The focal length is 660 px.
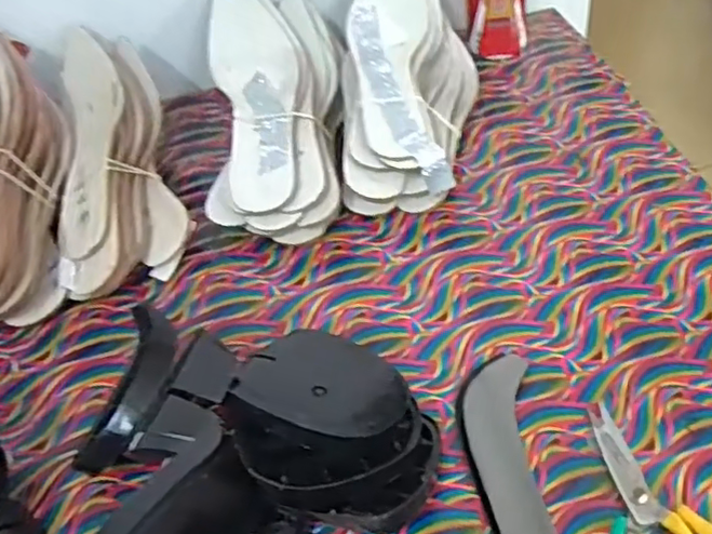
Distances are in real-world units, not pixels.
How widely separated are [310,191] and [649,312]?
0.304 metres

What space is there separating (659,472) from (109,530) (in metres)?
0.328

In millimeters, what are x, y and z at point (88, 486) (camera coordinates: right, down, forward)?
(-178, 154, 498)

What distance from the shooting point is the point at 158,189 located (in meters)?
0.647

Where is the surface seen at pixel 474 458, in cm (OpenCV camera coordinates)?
(8.1, 13.0, 43.2)

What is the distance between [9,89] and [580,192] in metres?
0.509

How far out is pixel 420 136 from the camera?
608 millimetres

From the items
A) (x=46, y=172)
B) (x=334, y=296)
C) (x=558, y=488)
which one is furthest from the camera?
(x=46, y=172)

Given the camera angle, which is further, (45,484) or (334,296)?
(334,296)

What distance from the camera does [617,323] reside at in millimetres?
495

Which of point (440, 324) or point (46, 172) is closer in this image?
point (440, 324)

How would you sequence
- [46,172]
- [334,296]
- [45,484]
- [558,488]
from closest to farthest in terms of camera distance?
1. [558,488]
2. [45,484]
3. [334,296]
4. [46,172]

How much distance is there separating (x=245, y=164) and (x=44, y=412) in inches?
9.76

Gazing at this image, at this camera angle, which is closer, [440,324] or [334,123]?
[440,324]

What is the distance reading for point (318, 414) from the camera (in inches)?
16.37

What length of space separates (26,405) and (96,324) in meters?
0.082

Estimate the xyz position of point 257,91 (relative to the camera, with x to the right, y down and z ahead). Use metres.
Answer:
(-0.085, -0.165, 0.674)

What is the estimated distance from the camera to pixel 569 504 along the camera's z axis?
40.9 centimetres

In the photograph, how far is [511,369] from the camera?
473mm

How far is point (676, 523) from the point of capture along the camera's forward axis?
0.377 meters

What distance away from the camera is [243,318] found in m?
0.565

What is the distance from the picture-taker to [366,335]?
0.529 m

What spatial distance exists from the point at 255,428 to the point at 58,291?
276 mm
